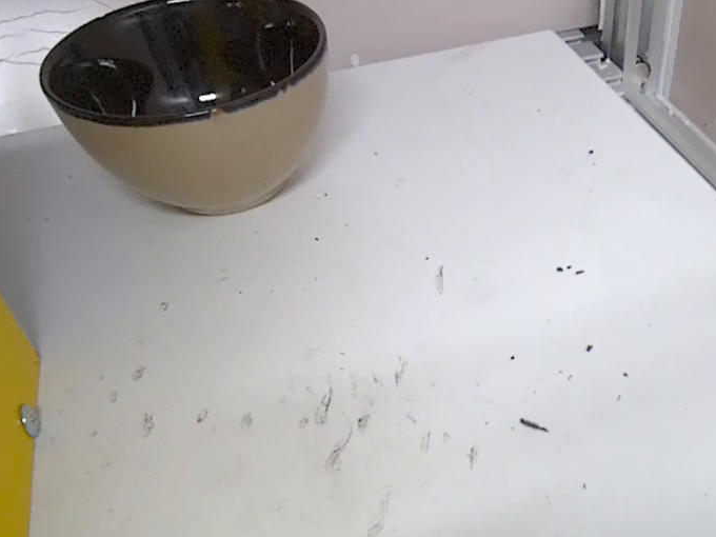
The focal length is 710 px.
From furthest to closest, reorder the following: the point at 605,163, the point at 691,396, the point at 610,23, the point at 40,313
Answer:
1. the point at 610,23
2. the point at 605,163
3. the point at 40,313
4. the point at 691,396

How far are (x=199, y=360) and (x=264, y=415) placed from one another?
0.128ft

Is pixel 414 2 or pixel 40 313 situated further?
pixel 414 2

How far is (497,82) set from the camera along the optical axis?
0.412 metres

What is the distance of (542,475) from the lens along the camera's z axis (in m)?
0.214

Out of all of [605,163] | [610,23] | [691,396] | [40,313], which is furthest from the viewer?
[610,23]

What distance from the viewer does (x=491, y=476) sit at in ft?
0.713

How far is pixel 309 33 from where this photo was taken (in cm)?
34.4

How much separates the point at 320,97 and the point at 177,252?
3.42 inches

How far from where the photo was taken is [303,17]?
1.134 ft

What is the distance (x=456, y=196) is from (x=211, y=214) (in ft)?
0.361

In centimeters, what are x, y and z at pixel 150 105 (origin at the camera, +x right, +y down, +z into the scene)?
(-9.1, -6.7, 36.9)

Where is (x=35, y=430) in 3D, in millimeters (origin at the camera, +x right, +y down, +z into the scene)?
(-104, 52, 259)

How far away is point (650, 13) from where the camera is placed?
451 mm

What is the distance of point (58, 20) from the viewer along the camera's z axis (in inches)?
18.17

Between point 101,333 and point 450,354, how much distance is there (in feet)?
0.441

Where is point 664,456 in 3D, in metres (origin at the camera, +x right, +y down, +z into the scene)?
(0.100, 0.056, 0.211)

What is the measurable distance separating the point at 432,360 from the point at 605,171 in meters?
0.140

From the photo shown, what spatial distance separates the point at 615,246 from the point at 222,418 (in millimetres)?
170

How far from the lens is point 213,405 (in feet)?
0.852

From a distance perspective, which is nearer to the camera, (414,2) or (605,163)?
(605,163)

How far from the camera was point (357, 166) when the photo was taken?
36.4 centimetres

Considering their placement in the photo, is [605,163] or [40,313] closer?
[40,313]
